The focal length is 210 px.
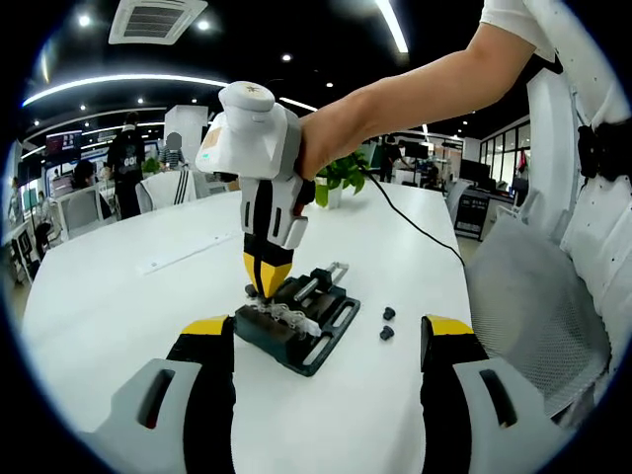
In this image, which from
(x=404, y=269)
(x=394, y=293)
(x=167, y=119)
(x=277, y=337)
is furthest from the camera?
(x=167, y=119)

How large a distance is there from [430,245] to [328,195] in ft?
1.439

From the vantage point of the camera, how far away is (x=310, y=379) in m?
0.183

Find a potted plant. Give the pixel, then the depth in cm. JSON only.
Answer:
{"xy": [340, 175], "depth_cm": 79.5}

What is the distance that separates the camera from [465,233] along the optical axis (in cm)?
251.1

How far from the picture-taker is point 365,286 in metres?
0.357

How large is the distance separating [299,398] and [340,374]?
53 mm

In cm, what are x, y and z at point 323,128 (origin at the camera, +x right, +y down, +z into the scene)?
(0.0, -8.8, 16.7)

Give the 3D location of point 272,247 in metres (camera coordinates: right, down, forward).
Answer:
(-0.049, 0.016, 0.195)

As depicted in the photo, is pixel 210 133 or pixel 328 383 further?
pixel 328 383

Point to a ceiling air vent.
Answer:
[154,17]

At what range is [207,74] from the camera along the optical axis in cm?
316.8

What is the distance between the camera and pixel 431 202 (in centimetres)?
112.7

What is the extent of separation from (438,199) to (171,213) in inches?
61.72

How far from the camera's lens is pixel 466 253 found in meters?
2.047

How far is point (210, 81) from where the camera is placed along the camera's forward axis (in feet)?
10.950

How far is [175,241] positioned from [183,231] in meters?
0.078

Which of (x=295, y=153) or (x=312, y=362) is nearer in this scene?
(x=295, y=153)

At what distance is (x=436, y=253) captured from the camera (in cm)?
48.9

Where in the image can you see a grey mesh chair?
[539,306]
